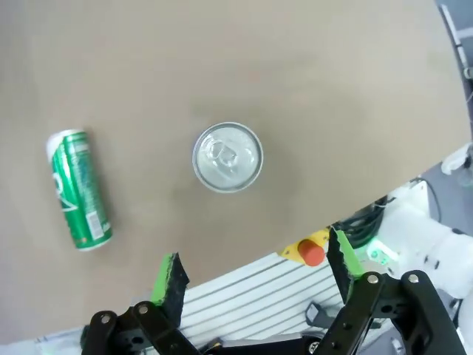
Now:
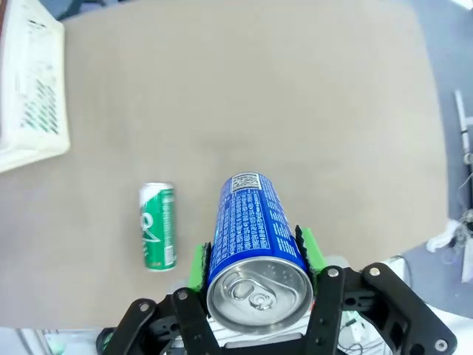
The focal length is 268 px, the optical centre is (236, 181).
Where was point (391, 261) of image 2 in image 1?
[412, 186]
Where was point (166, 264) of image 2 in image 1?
[95, 238]
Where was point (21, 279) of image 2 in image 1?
out of view
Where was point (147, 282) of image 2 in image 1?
[94, 266]
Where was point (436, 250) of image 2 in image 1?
[452, 172]
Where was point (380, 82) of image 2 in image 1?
out of view
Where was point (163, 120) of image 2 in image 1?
[65, 53]
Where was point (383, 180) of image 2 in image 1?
[383, 73]
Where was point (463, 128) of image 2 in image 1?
[456, 41]
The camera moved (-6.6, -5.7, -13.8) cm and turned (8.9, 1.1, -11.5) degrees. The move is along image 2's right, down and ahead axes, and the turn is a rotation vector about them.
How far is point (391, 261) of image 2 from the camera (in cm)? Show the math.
In image 1: (412, 186)
Lens distortion: too large to triangulate
Depth: about 65.6 cm
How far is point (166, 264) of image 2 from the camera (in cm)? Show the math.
In image 1: (95, 238)
Lens distortion: too large to triangulate
Depth: about 38.8 cm
